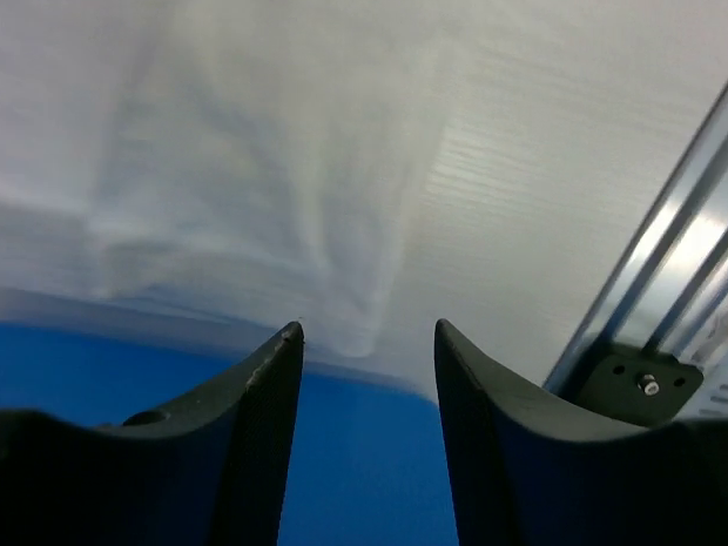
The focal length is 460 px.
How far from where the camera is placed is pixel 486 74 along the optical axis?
0.587 feet

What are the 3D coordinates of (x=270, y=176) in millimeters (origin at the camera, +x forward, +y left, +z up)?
(195, 39, 41)

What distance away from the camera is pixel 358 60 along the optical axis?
174 millimetres

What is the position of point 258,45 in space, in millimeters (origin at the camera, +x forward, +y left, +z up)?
(169, 39, 84)

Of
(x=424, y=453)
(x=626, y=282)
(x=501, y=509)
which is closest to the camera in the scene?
(x=501, y=509)

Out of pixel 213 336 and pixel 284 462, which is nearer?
pixel 284 462

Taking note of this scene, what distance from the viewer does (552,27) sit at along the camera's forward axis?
0.563 feet

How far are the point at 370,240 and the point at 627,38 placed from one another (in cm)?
13.0

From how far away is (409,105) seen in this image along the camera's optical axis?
0.183 meters

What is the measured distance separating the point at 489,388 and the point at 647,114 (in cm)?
16.1

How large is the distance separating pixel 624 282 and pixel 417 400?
124 millimetres

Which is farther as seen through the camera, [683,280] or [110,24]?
[683,280]

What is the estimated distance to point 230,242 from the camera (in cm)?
20.9

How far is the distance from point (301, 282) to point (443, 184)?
0.264 ft

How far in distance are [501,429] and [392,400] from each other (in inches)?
6.78

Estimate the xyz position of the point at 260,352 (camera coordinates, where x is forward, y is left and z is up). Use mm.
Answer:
(119, 27, -21)

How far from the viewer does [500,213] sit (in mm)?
209

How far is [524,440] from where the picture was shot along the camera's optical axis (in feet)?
0.214

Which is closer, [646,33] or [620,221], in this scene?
[646,33]

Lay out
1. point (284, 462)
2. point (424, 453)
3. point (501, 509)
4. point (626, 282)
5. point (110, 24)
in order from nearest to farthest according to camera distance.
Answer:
1. point (501, 509)
2. point (284, 462)
3. point (110, 24)
4. point (424, 453)
5. point (626, 282)

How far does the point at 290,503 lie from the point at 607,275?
0.182 metres

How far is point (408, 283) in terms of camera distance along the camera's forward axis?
0.226 m

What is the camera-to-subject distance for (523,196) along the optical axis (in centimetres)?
20.6
